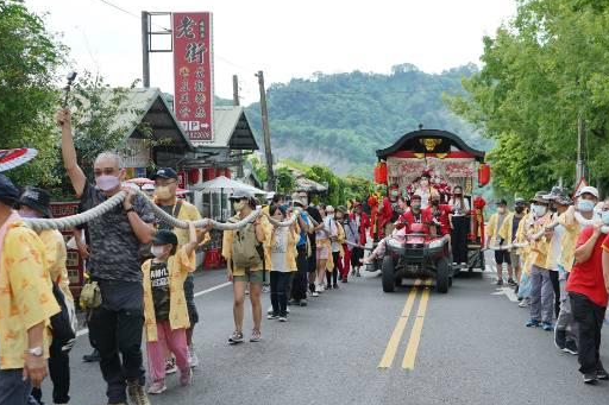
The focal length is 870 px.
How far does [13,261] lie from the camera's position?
4.55 m

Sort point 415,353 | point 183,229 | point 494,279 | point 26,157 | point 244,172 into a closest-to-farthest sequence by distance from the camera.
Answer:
point 26,157, point 183,229, point 415,353, point 494,279, point 244,172

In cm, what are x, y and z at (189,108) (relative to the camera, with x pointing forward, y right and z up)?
(2778, -359, 294)

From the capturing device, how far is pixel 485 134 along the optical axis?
4521cm

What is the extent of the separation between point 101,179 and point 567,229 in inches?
218

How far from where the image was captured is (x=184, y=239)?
7926mm

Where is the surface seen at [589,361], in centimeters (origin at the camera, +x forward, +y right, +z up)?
(778, 262, -146)

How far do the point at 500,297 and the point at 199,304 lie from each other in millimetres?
5552

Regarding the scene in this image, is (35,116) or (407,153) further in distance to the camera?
(407,153)

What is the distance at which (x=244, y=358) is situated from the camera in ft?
30.2

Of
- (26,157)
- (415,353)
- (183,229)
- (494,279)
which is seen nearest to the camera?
(26,157)

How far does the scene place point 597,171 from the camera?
110 feet

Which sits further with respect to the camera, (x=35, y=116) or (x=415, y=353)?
(x=35, y=116)

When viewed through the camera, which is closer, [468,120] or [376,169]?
[376,169]

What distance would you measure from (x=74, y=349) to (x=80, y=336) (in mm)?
1051

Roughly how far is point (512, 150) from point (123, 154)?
1287 inches

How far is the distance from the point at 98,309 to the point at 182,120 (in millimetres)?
22030

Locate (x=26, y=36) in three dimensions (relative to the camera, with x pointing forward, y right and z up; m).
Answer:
(13.82, -4.26, 2.55)

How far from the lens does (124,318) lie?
634 centimetres

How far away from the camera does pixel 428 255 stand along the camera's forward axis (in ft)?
54.2

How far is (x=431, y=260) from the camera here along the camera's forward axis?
16586 mm

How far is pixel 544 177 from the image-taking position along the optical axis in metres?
49.1

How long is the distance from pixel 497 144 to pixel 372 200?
3627 cm
